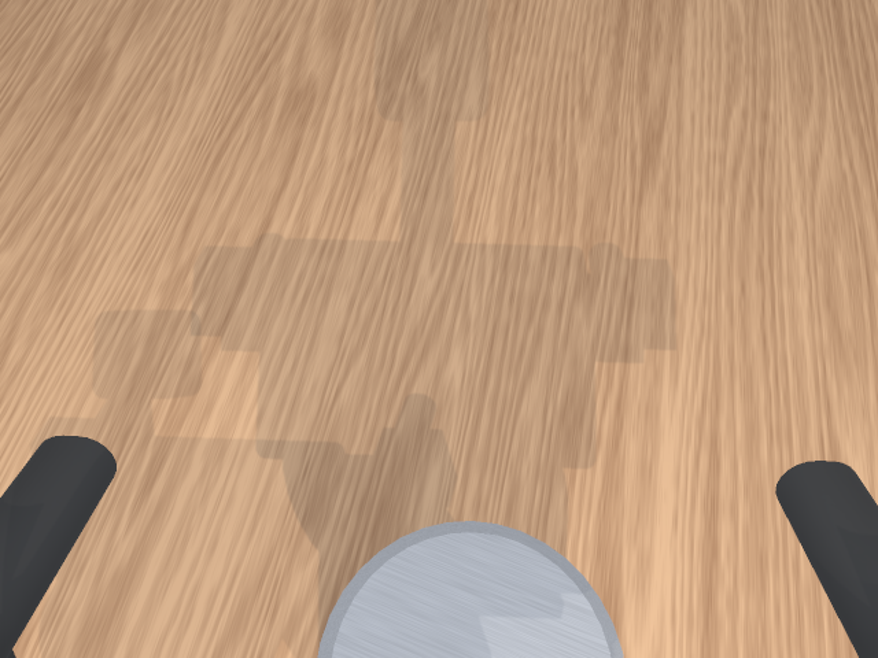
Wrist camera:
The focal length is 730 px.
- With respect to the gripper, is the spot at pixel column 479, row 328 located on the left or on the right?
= right
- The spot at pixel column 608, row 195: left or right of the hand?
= right
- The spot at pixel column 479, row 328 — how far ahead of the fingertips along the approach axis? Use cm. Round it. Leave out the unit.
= 21
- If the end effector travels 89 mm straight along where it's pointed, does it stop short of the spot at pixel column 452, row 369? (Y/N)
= Y.
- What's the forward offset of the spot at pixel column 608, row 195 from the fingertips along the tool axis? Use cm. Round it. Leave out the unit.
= 28
